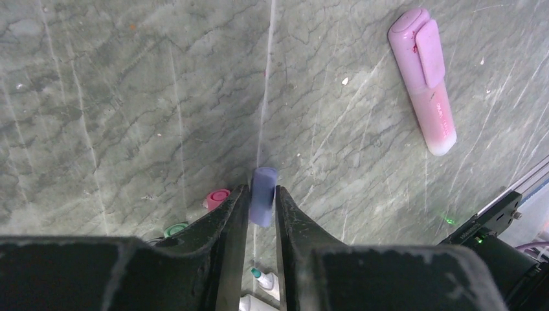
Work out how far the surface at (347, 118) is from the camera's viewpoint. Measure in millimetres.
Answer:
166 millimetres
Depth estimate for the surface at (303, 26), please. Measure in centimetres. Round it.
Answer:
13 centimetres
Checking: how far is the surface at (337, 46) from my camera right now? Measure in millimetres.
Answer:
142 millimetres
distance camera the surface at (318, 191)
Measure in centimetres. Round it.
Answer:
18 centimetres
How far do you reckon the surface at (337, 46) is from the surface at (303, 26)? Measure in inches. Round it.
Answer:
1 inch
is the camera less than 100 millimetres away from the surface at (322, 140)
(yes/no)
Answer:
No
